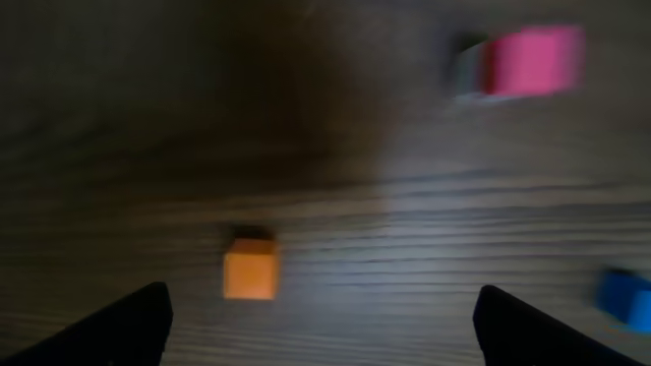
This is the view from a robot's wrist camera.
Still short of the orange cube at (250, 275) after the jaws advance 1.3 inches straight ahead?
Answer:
Yep.
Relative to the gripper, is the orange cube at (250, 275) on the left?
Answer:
Yep.
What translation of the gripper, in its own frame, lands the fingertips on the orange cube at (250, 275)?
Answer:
Left by 1.5 inches, down by 1.6 inches, forward by 2.2 inches.
